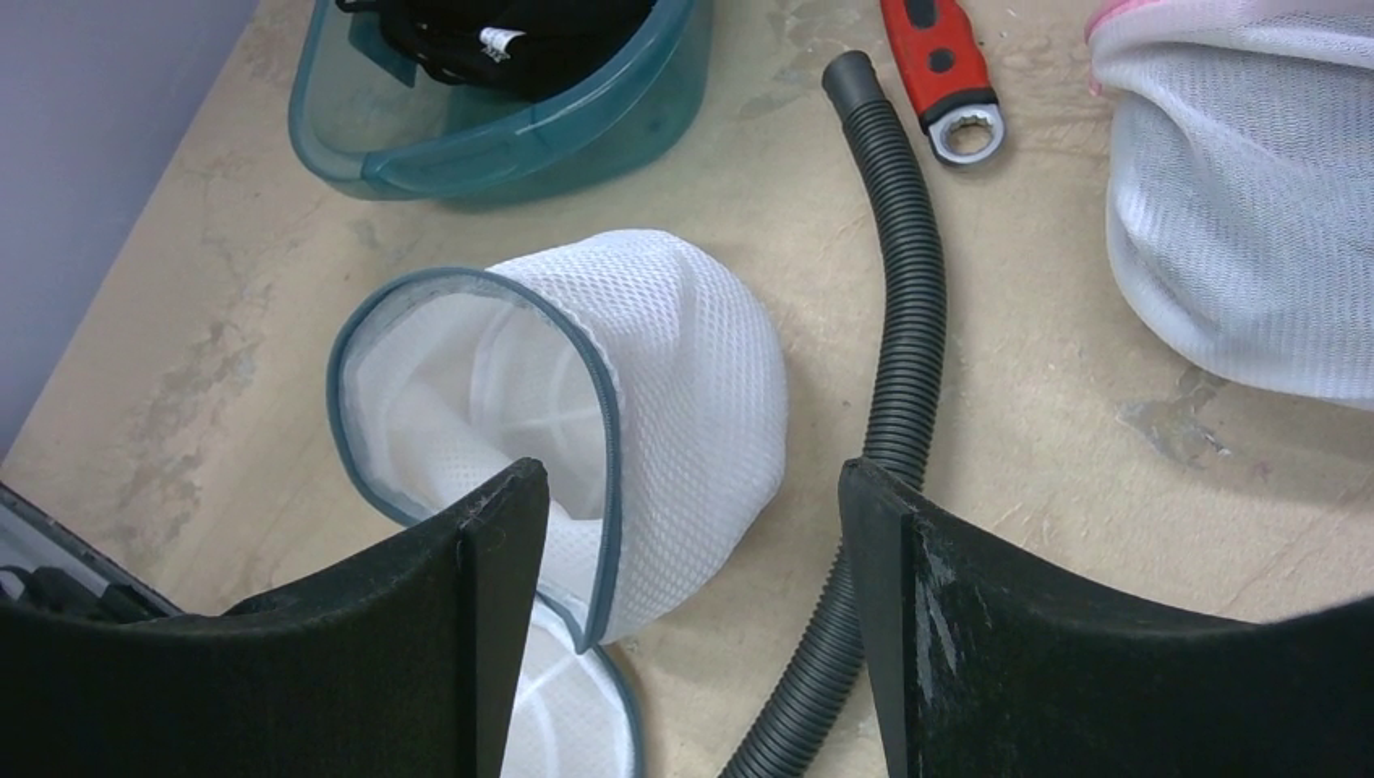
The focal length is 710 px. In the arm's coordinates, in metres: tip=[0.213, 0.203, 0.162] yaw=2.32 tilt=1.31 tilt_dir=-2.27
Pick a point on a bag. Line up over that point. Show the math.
Bag: at (1243, 73)
Going straight down, the gripper lands at: (851, 570)
Offset right in the image ≈ 0.138 m
Offset up in the image ≈ 0.112 m
Image right, in the arm's axes = (cos(yaw), sin(yaw)) = (cos(2.32), sin(2.32)) = (-0.681, 0.732)
Image up, in the arm's axes = (-sin(yaw), cos(yaw)) = (-0.732, -0.681)
Move = offset right × image right + offset up × image up = 0.138 × (-0.681, 0.732) + 0.112 × (-0.732, -0.681) = (-0.176, 0.025) m
Target = tip + move = (0.213, 0.203) + (-0.176, 0.025) = (0.037, 0.228) m
Distance to move = √((-0.176)² + 0.025²) = 0.178 m
Lined up already (within 0.02 m)? 0.178 ≥ 0.02, so no
